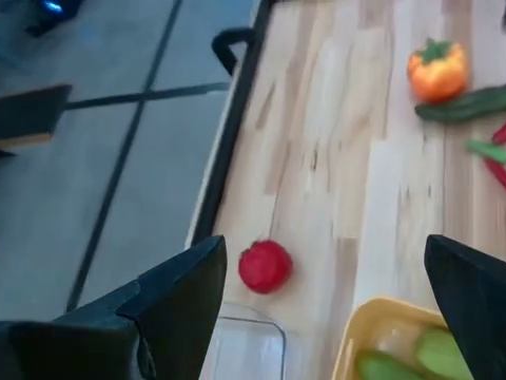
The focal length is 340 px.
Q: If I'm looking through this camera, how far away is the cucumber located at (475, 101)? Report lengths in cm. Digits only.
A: 43.1
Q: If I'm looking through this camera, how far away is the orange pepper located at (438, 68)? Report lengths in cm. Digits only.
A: 43.0
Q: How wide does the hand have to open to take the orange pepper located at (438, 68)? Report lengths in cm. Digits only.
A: 7.5
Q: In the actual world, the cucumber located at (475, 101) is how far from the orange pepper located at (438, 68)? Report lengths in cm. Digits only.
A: 6.5
